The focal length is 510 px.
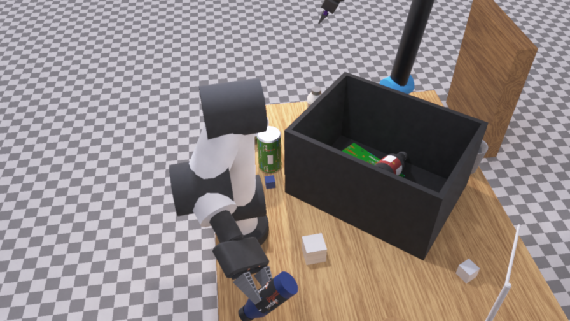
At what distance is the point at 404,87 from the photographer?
1.449 metres

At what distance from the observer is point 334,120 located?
144.3 centimetres

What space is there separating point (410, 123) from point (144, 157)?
1.629m

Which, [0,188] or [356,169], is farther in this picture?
[0,188]

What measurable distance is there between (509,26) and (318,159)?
1.523 meters

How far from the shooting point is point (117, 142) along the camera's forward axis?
105.51 inches

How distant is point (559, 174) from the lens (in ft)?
8.138

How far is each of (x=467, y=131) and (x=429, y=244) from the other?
1.005ft

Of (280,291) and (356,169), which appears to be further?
(356,169)

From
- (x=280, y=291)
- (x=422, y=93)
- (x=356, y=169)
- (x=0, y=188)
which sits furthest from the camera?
(x=0, y=188)

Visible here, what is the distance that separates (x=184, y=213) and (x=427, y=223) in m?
0.537

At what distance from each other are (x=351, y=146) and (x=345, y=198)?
0.245 meters

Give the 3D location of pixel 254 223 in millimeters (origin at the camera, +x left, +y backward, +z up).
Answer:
(75, -1222, -151)

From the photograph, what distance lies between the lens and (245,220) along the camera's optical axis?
1192 mm

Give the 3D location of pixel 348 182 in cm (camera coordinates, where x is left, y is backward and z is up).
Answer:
(-15.1, -119.5, -5.2)

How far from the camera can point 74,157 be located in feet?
8.523

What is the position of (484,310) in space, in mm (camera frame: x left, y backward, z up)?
(-439, -1114, -330)

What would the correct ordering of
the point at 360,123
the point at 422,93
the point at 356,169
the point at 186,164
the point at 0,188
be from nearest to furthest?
the point at 186,164
the point at 356,169
the point at 360,123
the point at 422,93
the point at 0,188

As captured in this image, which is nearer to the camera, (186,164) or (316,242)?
(186,164)

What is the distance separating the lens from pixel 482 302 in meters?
1.127

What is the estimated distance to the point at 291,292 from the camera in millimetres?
861

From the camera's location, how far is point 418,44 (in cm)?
133.5

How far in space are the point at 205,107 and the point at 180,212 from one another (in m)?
0.209
